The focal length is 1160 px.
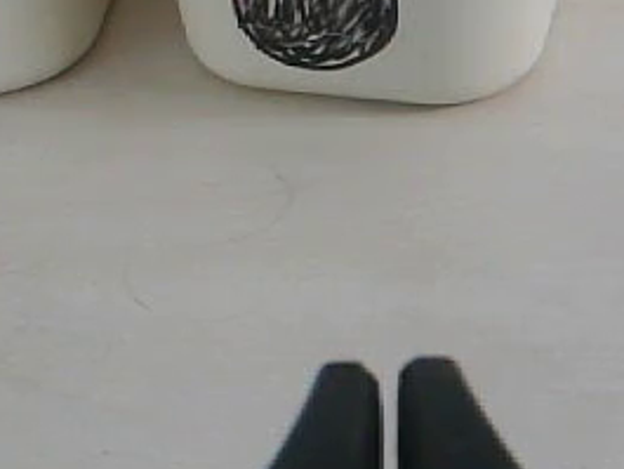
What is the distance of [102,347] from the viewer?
1.254 ft

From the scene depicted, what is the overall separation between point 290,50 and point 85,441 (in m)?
0.18

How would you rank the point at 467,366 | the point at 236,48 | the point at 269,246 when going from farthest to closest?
the point at 236,48, the point at 269,246, the point at 467,366

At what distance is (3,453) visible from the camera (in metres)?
0.35

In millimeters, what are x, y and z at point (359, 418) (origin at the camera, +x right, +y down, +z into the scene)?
(4, 16, 105)

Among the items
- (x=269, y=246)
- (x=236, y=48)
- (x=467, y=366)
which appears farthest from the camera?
(x=236, y=48)

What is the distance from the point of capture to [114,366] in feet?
1.23

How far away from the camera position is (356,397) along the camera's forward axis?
0.11m

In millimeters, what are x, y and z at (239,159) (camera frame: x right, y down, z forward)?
(-28, -29, 454)

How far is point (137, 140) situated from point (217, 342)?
0.12 meters

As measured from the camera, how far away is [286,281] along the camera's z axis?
398mm

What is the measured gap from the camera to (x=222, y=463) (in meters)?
0.34

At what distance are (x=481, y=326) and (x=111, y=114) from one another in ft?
0.64

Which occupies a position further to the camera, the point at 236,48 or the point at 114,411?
the point at 236,48

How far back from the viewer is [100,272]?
0.41 m

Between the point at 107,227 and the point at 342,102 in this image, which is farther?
the point at 342,102

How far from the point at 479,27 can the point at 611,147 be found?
0.07 m

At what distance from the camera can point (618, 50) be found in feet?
1.60

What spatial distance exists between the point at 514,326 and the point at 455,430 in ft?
0.90

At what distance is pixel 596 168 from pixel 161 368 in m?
0.18

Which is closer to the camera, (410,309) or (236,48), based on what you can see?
(410,309)

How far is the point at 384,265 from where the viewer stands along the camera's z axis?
1.308ft

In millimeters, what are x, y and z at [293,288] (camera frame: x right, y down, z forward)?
(-6, 18, 394)
